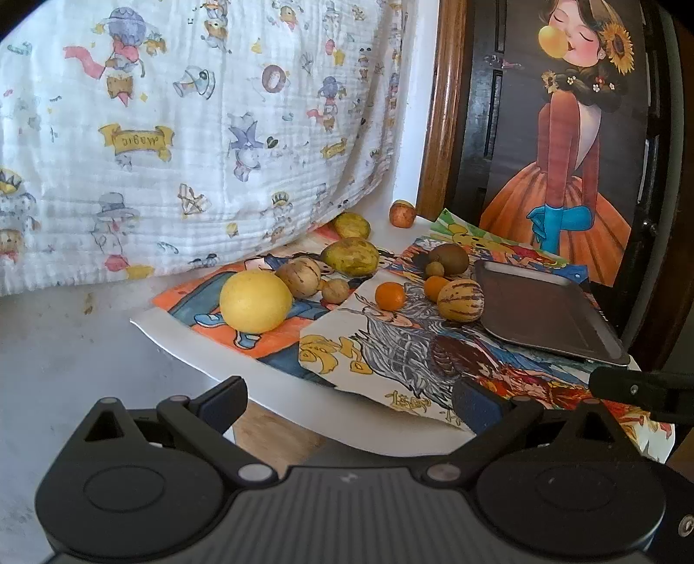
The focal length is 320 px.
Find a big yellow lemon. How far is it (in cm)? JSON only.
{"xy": [254, 298], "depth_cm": 25.1}
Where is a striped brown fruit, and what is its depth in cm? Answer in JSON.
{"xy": [461, 298], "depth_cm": 32.1}
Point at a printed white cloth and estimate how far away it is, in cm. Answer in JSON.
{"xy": [169, 136], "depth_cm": 21.9}
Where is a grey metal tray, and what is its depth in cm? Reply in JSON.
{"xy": [531, 308], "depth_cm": 40.6}
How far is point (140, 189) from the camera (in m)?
0.214
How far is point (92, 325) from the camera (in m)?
0.221
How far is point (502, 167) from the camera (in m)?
0.907
